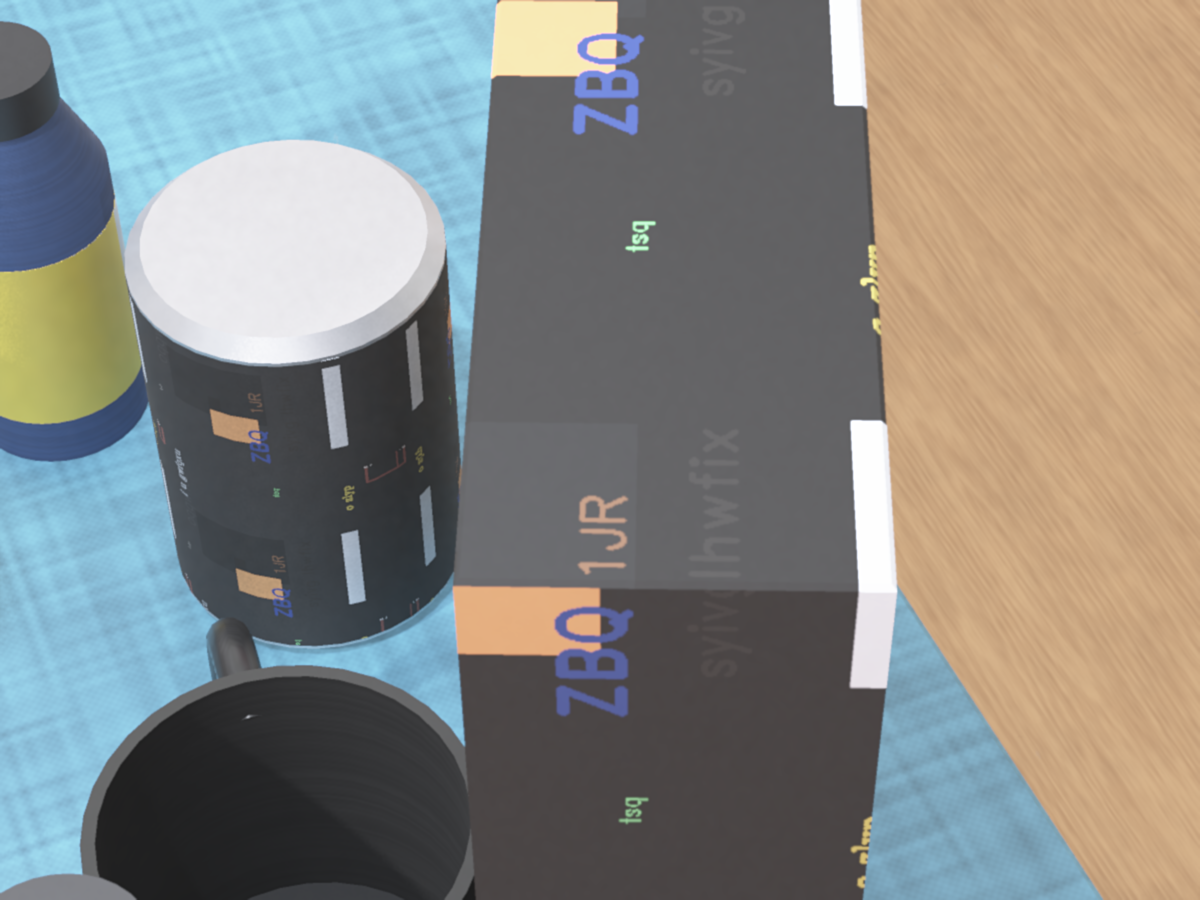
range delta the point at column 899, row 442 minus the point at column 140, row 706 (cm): 110.7
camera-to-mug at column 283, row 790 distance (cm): 62.2
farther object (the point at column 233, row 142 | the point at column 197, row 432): point at column 233, row 142
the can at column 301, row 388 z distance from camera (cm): 62.8
